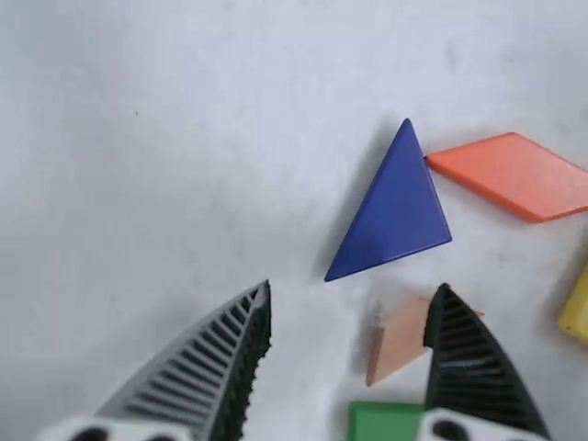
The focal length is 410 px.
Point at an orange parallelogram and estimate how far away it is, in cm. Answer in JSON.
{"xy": [514, 175], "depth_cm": 14.4}
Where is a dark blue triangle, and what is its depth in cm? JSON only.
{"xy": [395, 211], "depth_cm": 13.9}
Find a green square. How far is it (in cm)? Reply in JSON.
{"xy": [381, 422], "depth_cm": 13.7}
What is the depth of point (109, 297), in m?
0.143
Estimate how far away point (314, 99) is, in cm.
15.0
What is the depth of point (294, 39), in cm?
15.2
